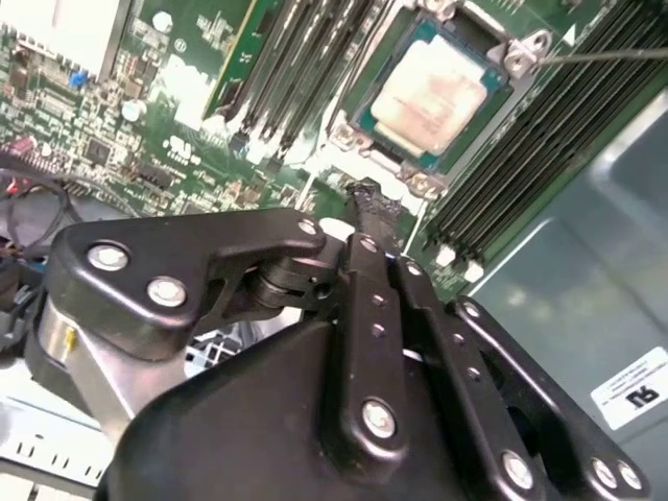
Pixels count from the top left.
Prompt: Length of the straight line joining the cpu near x=429, y=99 and point x=413, y=364? Answer in a sentence.
Response: The distance is about 14.0 cm.

Prompt: Please give distance of point x=94, y=306 from point x=321, y=199. Tell me briefly.
Response: approx 17.2 cm

Prompt: Where along the depth axis is the cpu near x=429, y=99, counting from the camera? Answer in a sentence.
Response: The camera is 19.1 cm from the cpu near x=429, y=99.

